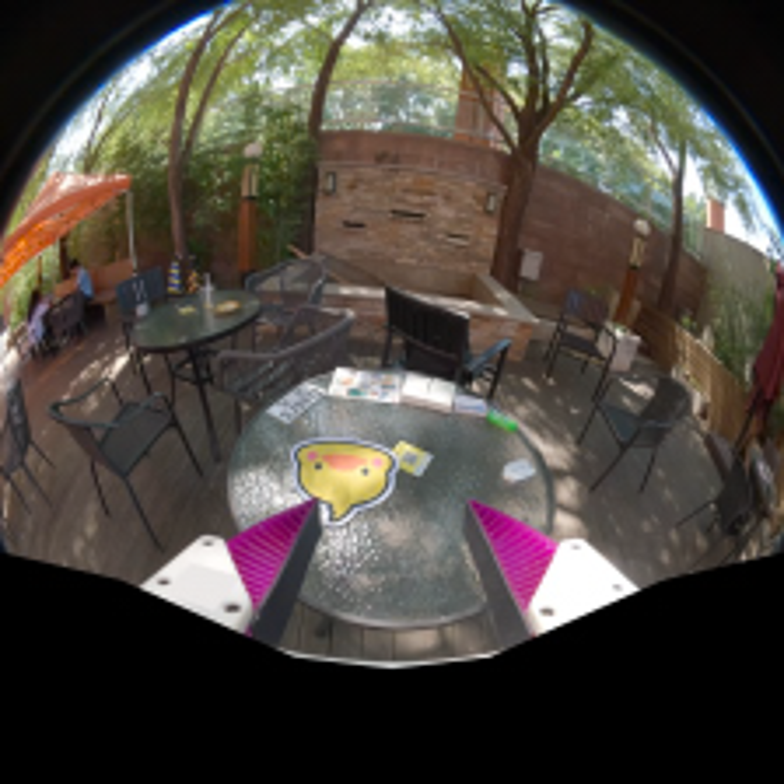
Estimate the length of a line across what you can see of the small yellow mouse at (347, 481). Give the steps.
True span ≈ 20.6 cm
Endpoints: (299, 481), (393, 481)
Span in the image = 393 - 299 = 94 px
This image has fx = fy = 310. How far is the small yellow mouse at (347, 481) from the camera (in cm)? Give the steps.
Depth = focal length × true span / span in the image = 310 × 20.6 / 94 = 67.9 cm
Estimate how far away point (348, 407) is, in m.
0.84
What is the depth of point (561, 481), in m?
1.64
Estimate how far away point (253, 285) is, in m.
2.07
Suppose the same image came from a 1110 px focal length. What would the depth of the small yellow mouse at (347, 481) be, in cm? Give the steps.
Depth = focal length × true span / span in the image = 1110 × 20.6 / 94 = 243.3 cm
